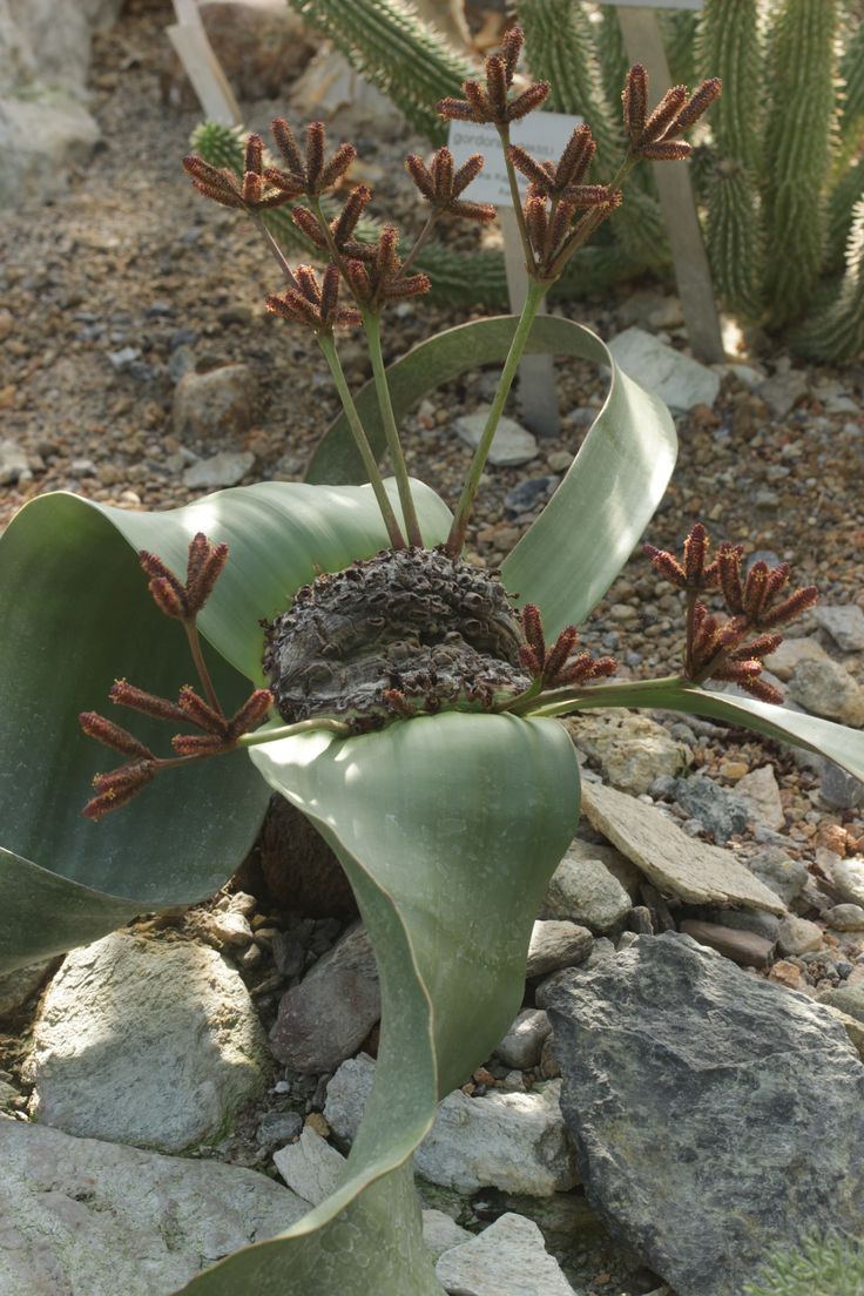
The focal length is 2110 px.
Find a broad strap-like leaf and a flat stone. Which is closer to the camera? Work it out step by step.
Broad strap-like leaf: pixel (587, 486), depth ≈ 152.4 cm
Flat stone: pixel (472, 1134), depth ≈ 135.5 cm
Depths: 135.5 < 152.4
Closer to the camera: flat stone
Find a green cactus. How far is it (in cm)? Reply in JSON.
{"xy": [432, 258], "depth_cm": 212.8}
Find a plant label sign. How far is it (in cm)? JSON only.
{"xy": [499, 194], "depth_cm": 193.6}
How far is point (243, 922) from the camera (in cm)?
149.6
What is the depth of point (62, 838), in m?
1.431
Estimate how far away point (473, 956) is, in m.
1.230
